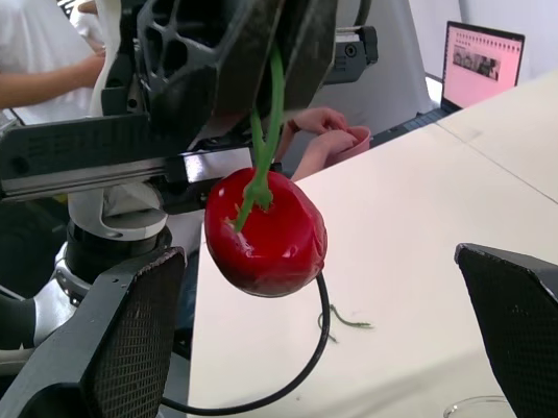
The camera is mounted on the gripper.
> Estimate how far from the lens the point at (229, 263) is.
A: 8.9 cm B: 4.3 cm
A
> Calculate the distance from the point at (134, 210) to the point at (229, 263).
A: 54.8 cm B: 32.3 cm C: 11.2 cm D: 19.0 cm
D
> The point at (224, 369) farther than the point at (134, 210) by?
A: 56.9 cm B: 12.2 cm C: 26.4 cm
B
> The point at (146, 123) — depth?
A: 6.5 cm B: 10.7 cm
B
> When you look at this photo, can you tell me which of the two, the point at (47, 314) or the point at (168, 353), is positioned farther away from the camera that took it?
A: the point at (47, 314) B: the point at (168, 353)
A
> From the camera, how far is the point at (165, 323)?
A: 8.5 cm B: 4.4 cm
A
